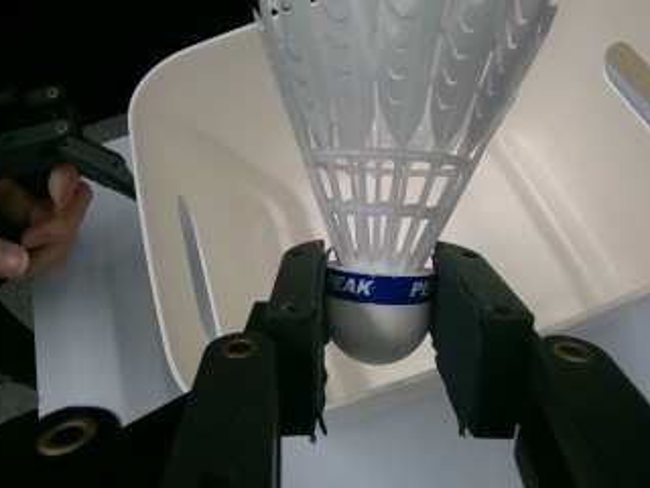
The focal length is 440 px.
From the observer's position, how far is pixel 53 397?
0.995 feet

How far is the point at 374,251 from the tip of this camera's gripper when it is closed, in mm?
32

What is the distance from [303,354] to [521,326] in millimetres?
35

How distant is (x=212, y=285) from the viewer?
22.9cm

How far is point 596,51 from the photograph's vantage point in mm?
253

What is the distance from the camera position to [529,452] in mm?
68

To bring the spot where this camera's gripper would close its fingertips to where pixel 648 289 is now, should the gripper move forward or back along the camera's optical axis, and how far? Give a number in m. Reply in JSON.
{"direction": "forward", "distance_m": 0.029}

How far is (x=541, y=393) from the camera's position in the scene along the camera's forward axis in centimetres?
6.2

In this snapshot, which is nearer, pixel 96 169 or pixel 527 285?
pixel 96 169

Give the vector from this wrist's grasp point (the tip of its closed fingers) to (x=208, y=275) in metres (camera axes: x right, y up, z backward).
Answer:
(-0.072, -0.010, -0.118)

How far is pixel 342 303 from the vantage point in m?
0.088

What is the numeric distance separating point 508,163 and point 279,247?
7.25 inches

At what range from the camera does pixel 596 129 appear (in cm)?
27.1

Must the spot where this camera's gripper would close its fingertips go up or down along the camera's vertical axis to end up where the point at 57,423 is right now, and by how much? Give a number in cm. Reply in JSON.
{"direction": "down", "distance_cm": 1.7}

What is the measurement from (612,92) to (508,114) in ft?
0.280

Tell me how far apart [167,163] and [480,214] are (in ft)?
0.706

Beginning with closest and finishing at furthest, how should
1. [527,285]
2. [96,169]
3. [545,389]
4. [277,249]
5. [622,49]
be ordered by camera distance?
[545,389] < [96,169] < [622,49] < [527,285] < [277,249]

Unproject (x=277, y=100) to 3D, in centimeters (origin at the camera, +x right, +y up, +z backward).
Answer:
(-2.8, 8.5, -26.2)

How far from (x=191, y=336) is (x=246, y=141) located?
14.6 centimetres

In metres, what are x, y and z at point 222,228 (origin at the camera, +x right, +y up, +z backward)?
(-0.062, 0.009, -0.270)

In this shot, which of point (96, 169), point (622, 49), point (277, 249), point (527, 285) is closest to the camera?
point (96, 169)

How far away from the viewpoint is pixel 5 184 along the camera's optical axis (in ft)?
0.800

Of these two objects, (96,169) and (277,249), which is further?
(277,249)

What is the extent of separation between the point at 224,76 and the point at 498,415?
21.5cm

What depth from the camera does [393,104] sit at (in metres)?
0.068

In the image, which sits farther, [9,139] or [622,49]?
[622,49]

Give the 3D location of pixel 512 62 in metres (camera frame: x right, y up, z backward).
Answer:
(0.029, 0.028, -0.068)
